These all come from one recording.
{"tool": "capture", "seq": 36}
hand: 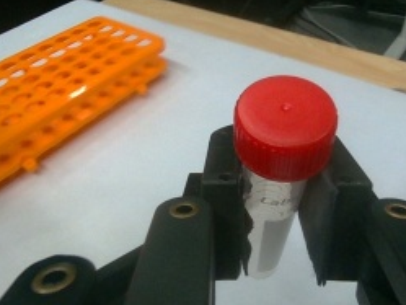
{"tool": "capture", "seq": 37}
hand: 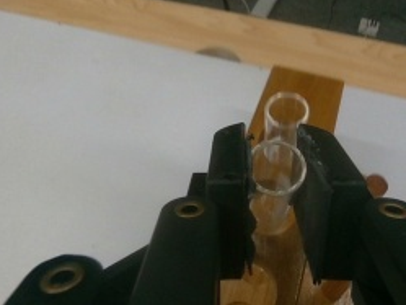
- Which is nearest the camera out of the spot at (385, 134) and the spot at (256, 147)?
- The spot at (256, 147).
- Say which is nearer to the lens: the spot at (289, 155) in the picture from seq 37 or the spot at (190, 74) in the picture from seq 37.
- The spot at (289, 155) in the picture from seq 37.
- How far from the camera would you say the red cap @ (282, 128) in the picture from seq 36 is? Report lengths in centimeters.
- 6.3 centimeters.
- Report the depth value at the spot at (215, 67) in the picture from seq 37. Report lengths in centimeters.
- 29.7 centimeters.
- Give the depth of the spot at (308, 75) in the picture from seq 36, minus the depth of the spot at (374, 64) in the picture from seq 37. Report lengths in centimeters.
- 8.6 centimeters.
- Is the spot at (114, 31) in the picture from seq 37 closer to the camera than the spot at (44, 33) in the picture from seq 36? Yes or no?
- Yes.
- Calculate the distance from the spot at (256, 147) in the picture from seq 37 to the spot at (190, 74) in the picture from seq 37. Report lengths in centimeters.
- 20.6 centimeters.
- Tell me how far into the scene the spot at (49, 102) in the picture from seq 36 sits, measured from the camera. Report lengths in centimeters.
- 33.5 centimeters.
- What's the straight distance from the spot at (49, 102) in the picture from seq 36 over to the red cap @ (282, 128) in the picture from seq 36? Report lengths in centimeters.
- 31.6 centimeters.
